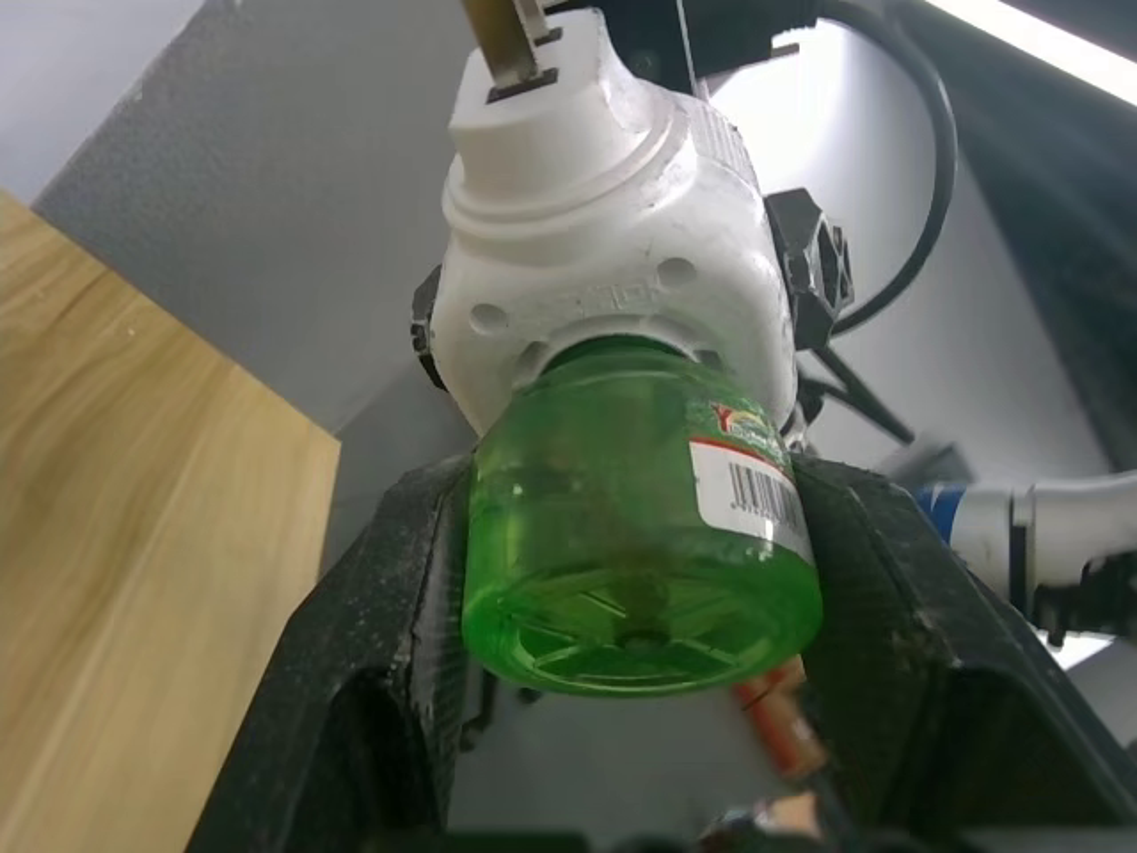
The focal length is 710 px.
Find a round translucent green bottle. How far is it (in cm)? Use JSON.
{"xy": [642, 560], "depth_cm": 6.7}
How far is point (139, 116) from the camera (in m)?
0.65
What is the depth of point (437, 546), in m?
0.07
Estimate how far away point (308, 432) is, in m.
0.55
